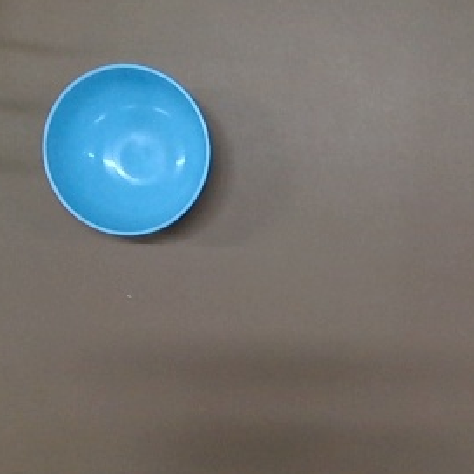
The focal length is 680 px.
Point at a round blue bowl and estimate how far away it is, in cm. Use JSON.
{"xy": [124, 140], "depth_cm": 57.2}
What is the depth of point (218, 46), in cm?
57.5
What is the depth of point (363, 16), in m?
0.569
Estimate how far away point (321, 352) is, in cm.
60.4
